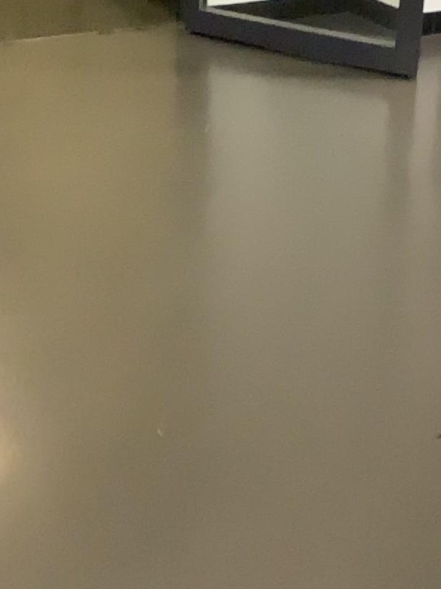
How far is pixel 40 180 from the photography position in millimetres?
3026

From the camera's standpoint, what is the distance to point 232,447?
2.01 m

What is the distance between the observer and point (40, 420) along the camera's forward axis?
6.82 feet

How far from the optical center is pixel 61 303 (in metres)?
2.45

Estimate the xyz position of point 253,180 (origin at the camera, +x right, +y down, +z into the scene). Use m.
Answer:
(0.09, -0.31, 3.05)

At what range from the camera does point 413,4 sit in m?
4.24

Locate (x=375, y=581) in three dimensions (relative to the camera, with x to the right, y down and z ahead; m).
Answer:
(0.23, 0.42, 1.72)

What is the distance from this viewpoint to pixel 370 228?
2783mm

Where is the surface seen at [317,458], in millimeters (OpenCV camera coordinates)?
(168, 281, 1990)

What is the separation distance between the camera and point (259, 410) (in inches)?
83.2

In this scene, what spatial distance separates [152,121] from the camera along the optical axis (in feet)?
11.3

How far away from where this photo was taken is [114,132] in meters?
3.36
